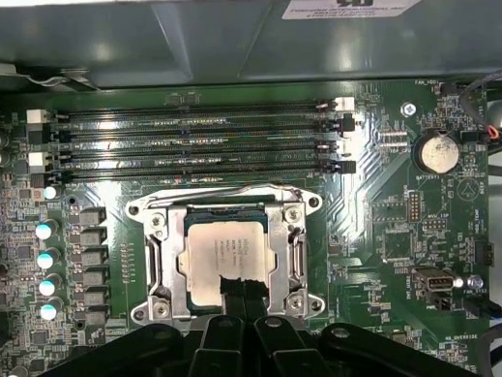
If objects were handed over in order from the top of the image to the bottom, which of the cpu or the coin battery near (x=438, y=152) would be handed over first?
the coin battery

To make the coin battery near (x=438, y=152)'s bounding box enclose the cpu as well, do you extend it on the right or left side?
left

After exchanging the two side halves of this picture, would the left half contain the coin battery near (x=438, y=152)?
yes

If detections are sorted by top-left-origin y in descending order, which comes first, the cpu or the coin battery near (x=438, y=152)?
the cpu

